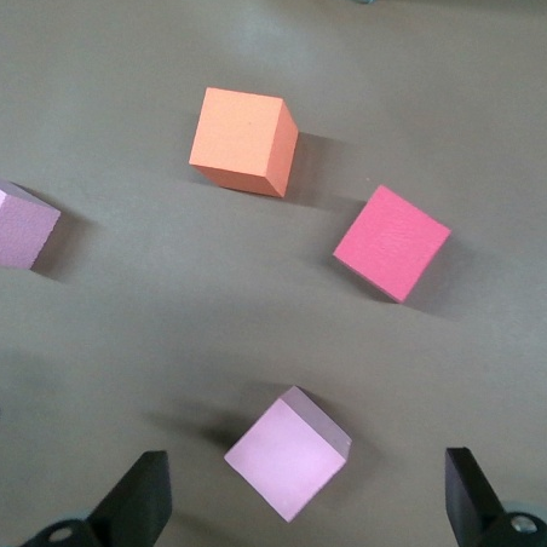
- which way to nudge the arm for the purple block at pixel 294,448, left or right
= left
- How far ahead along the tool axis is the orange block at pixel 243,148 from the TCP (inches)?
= 7.6
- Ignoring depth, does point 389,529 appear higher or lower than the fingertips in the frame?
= lower
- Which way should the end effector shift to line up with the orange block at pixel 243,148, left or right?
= left
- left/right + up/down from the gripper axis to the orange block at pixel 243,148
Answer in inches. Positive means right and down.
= (-2.2, -5.4)
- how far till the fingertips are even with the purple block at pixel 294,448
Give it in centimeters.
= 15.1
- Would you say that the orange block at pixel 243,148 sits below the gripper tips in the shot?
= no
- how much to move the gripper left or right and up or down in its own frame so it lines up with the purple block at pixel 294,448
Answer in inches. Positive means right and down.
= (-0.7, 2.7)
